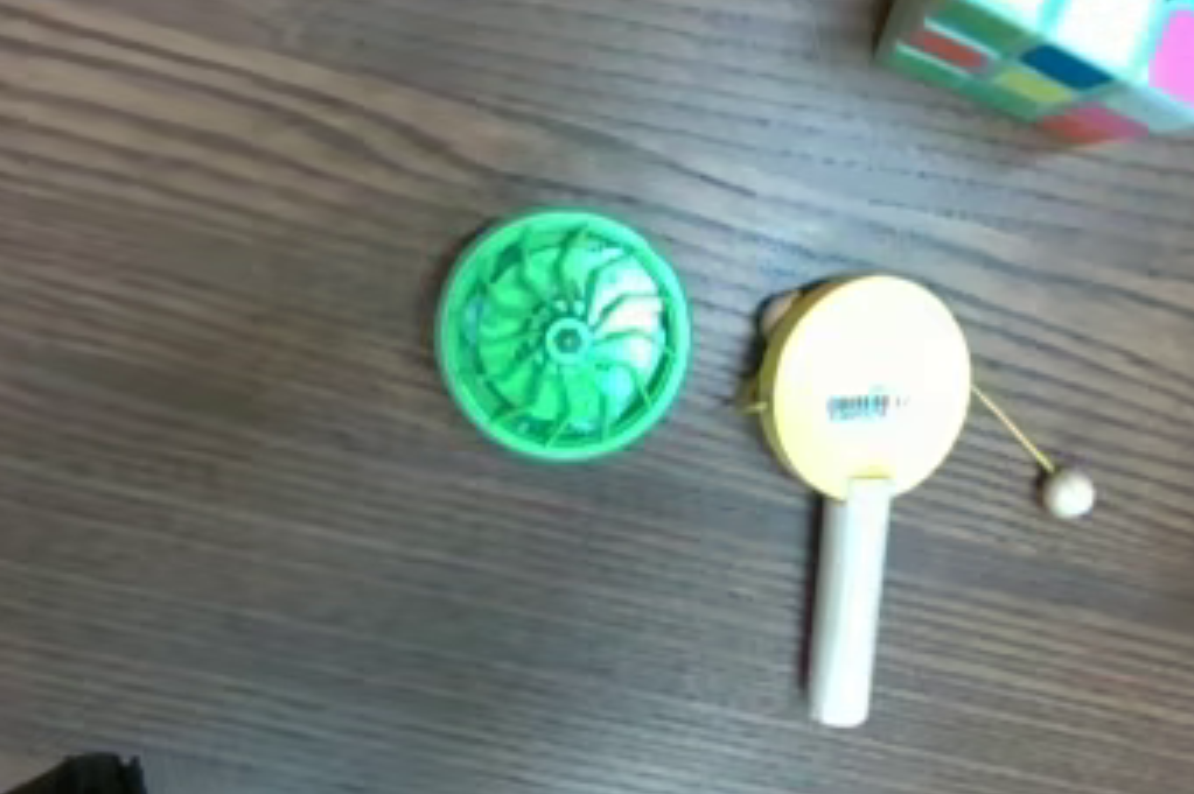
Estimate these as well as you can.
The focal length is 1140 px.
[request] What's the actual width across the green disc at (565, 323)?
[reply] 50 mm.
